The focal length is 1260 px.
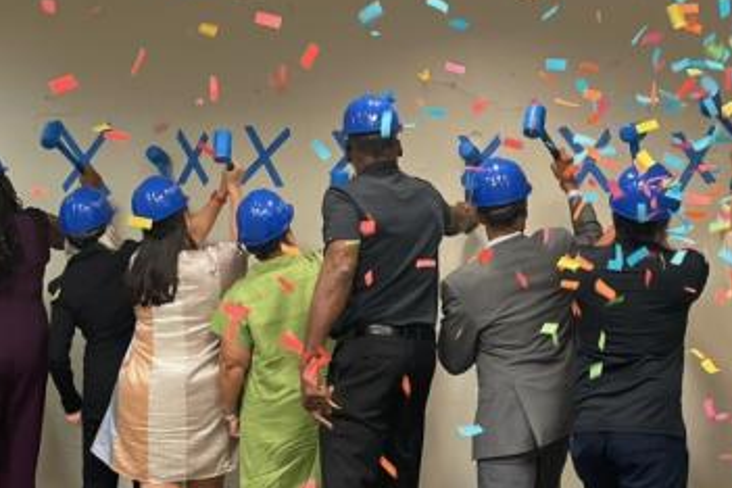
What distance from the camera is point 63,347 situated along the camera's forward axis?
4.78m

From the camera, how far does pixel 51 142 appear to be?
520 centimetres

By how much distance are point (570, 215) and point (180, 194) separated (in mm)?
1433

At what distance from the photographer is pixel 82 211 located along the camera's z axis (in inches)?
186

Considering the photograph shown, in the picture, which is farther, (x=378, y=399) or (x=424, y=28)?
(x=424, y=28)

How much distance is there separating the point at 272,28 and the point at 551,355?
1993 mm

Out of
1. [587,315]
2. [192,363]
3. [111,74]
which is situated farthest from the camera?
[111,74]

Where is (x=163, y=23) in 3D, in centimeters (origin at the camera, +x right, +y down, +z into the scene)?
(-85, -93, 540)

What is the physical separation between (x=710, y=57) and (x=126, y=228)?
8.32 feet

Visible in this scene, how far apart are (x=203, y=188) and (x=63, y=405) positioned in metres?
1.05

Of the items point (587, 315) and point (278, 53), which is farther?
point (278, 53)

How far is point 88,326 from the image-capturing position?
4713 millimetres

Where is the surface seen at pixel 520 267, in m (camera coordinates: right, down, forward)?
(0.48, 0.08, 3.93)

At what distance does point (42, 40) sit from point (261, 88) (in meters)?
1.11

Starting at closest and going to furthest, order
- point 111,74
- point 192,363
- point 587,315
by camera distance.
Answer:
1. point 587,315
2. point 192,363
3. point 111,74

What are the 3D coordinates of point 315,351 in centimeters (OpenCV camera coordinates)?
(-15, 33, 388)

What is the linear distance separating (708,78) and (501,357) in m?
1.34

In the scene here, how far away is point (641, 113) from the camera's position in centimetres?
459

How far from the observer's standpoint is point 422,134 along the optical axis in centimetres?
495

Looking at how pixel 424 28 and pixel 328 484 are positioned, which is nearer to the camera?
pixel 328 484

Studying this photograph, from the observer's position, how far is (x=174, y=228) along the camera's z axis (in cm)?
448

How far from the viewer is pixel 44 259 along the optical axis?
16.1 feet

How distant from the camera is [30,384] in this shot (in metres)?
4.87
